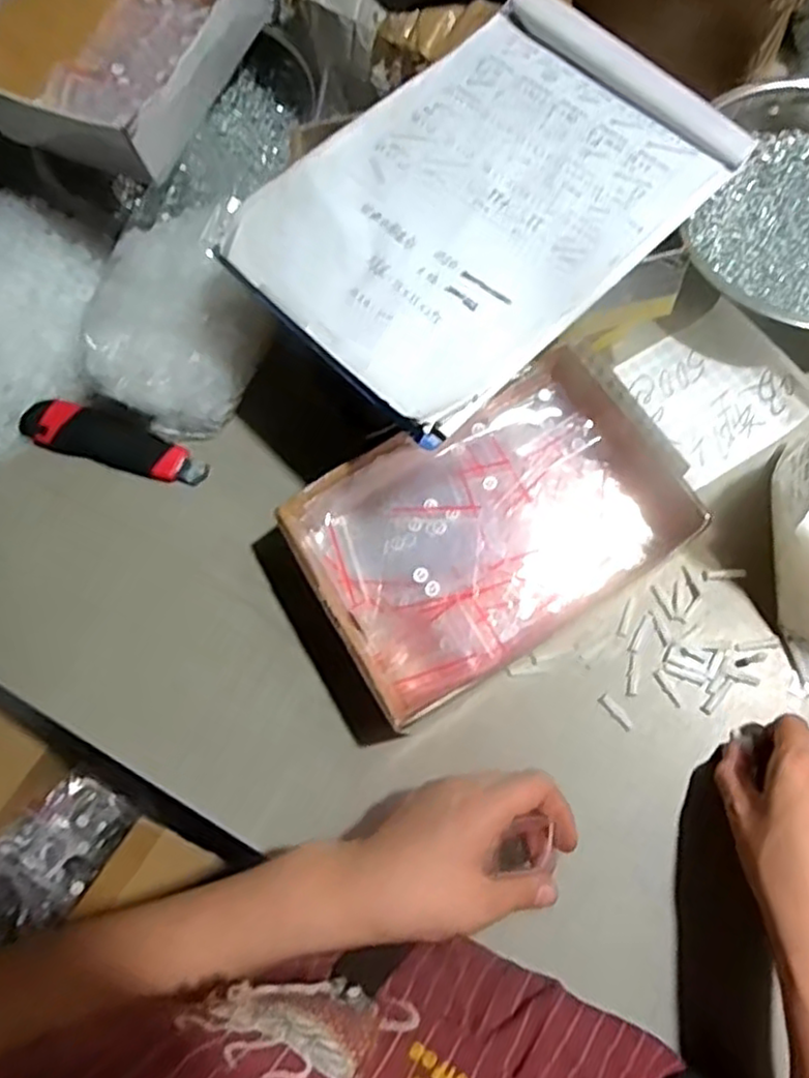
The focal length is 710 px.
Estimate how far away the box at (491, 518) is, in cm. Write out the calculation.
Opposite edges: (331, 625), (654, 424)
Real size parallel to the image plane ≈ 27.8 cm
Apparent size = √((654 − 331)² + (625 − 424)²) = 380 px
Depth = focal length × real size ÷ apparent size = 710 × 27.8 ÷ 380 = 51.9 cm
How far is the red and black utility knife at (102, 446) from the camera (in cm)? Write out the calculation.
Opposite edges: (23, 413), (208, 466)
Real size parallel to the image plane ≈ 15.6 cm
Apparent size = √((208 − 23)² + (466 − 413)²) = 192 px
Depth = focal length × real size ÷ apparent size = 710 × 15.6 ÷ 192 = 57.7 cm
